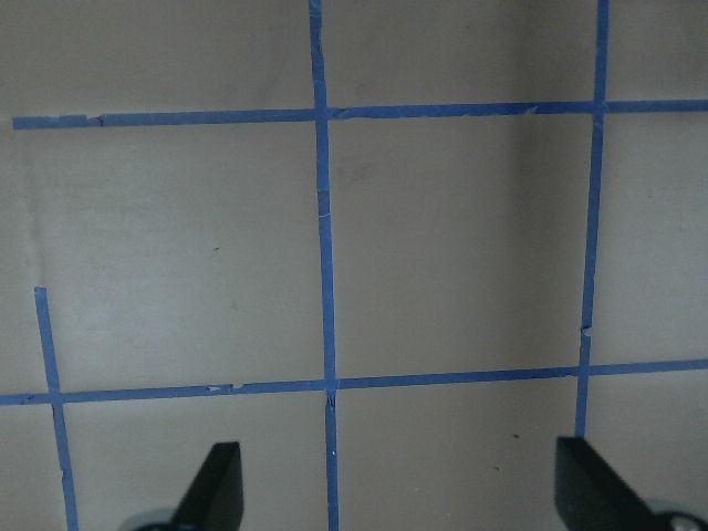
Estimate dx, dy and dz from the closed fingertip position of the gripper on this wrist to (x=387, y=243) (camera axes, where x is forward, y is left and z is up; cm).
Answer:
(29.2, -1.6, 7.7)

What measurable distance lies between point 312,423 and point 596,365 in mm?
273

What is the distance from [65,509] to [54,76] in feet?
1.28

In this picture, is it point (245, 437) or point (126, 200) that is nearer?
point (126, 200)

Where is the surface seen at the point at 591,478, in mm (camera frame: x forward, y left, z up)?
(121, -56, -50)

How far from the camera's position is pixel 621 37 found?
43.0cm

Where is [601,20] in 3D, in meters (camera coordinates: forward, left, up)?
(0.426, -0.204, 0.204)

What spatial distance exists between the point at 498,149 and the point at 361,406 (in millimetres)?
262

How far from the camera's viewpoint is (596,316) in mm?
477

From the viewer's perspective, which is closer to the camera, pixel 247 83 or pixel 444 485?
pixel 247 83

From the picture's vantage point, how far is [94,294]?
17.53 inches

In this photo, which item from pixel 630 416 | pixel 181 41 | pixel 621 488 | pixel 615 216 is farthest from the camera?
pixel 630 416

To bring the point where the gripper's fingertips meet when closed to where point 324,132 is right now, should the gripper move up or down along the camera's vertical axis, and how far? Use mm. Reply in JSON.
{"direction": "up", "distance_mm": 169}

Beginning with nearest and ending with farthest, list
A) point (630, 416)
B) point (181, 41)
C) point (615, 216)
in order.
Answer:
point (181, 41), point (615, 216), point (630, 416)

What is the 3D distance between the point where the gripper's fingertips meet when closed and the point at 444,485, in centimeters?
38.2

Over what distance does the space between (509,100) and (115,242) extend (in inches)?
13.99

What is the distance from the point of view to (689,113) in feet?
1.46

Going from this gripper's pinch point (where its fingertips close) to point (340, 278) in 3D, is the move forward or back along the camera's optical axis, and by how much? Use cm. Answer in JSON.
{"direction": "forward", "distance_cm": 29.6}

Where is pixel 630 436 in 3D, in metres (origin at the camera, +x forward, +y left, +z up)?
(0.503, -0.268, -0.168)

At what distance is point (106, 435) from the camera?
0.47m

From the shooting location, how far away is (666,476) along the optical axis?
51.4 centimetres

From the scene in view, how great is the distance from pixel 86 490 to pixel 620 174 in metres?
0.57

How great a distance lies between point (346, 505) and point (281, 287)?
22.5 centimetres

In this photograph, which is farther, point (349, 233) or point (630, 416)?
point (630, 416)

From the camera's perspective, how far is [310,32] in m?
0.42

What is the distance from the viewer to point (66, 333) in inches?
17.73

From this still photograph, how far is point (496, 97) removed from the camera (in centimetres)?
43.4
